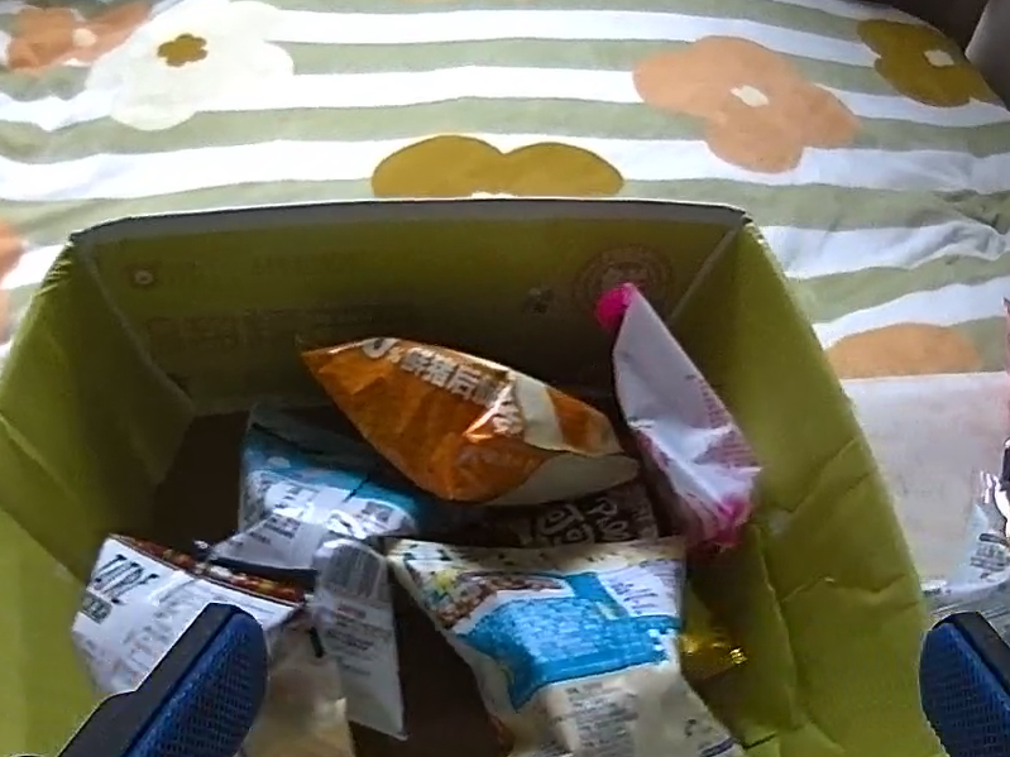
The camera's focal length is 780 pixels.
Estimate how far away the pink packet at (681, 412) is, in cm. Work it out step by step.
Physical span ≈ 3.5 cm
Opposite edges: (635, 437), (716, 395)
Apparent span = √((716 - 635)² + (437 - 395)²) = 91 px
Depth = focal length · physical span / apparent span = 780 · 3.5 / 91 = 30.0 cm
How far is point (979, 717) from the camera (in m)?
0.089
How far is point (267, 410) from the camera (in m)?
0.326
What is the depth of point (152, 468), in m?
0.325
